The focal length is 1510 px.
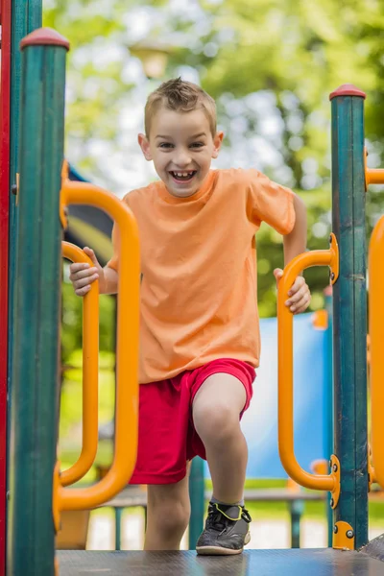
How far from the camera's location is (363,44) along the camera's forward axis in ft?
57.7

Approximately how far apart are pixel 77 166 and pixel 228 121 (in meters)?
2.21

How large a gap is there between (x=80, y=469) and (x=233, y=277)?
1.01 metres

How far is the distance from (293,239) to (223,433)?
0.85m

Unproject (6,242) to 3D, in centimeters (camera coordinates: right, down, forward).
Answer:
(-44, -11, 361)

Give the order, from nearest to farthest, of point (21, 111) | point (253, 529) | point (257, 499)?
point (21, 111) → point (257, 499) → point (253, 529)

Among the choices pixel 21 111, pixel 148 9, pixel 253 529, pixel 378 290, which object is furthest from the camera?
pixel 148 9

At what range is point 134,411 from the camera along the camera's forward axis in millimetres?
2824

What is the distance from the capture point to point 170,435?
4.08 meters

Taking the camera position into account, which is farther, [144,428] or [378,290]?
[144,428]

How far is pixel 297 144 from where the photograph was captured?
19.3 m

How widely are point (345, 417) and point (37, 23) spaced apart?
128 centimetres

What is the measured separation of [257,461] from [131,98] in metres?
10.5

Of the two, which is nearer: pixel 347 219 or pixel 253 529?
pixel 347 219

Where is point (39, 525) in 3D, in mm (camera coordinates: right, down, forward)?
(-264, 412, 2625)

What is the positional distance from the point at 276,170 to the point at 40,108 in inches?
657

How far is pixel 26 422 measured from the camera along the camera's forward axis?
8.64ft

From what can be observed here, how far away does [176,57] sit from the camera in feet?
63.7

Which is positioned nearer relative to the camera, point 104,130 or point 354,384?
point 354,384

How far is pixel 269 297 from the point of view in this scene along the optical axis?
1842cm

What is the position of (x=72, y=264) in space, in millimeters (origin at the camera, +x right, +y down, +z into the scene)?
(-275, -54, 3482)

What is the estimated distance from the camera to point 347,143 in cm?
400

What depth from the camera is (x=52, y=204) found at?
2707 millimetres
